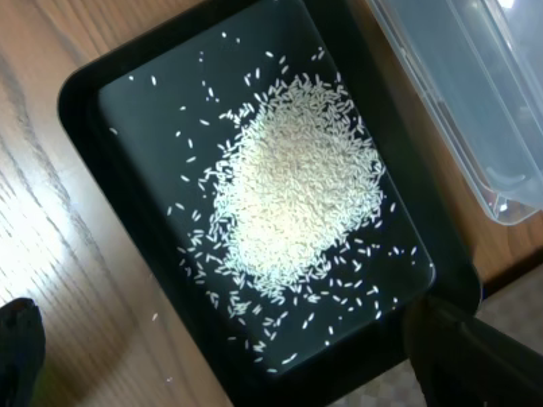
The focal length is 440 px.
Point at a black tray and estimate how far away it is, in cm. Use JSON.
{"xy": [282, 11], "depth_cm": 30.0}
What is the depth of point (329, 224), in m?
0.32
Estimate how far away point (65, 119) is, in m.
0.27
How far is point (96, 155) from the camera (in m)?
0.29
